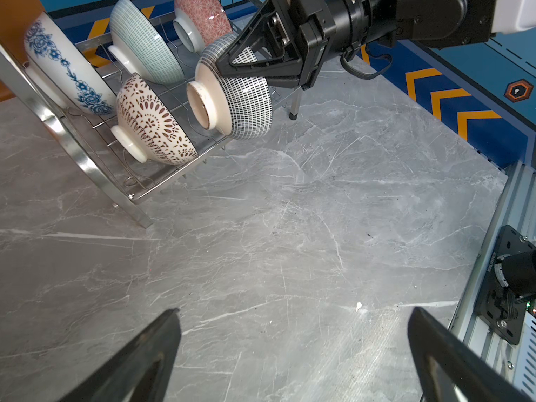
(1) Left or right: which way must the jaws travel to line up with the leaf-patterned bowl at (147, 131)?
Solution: Left.
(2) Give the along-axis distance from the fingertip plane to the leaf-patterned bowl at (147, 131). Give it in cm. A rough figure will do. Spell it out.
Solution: Nineteen centimetres.
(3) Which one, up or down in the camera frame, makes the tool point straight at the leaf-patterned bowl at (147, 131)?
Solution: Up.
